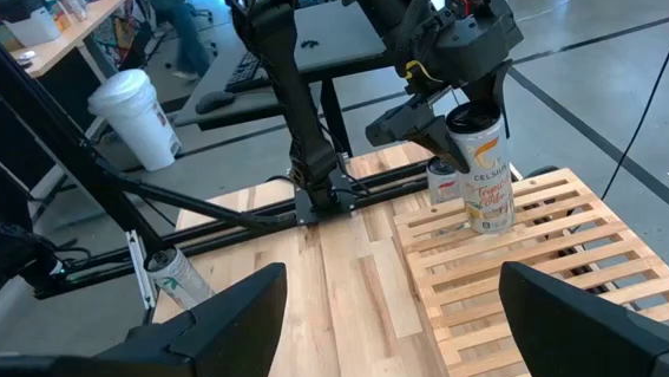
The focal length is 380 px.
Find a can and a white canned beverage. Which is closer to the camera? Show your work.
Can: pixel (169, 267), depth ~ 57.2 cm
White canned beverage: pixel (476, 124), depth ~ 37.9 cm
Comparison: 37.9 < 57.2
Answer: white canned beverage
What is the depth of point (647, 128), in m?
2.074
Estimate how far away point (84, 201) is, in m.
2.720
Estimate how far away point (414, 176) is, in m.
0.827
